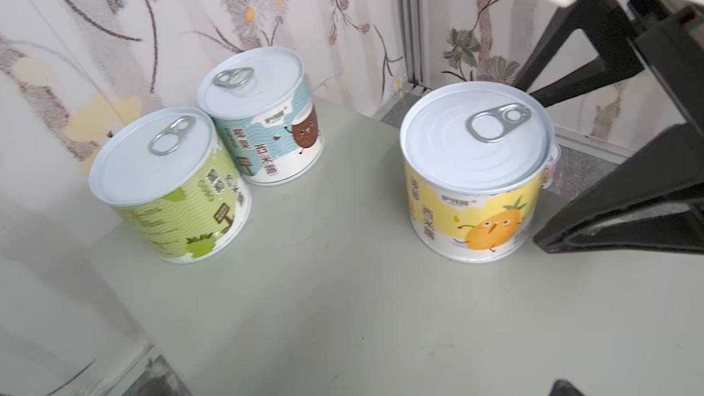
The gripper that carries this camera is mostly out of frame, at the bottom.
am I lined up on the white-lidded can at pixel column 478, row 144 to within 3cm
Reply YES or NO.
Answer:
NO
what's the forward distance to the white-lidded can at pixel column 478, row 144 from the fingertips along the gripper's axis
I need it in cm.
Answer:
~11.1cm
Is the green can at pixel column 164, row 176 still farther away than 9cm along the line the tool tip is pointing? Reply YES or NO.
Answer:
YES
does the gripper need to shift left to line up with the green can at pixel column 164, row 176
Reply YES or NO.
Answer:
YES
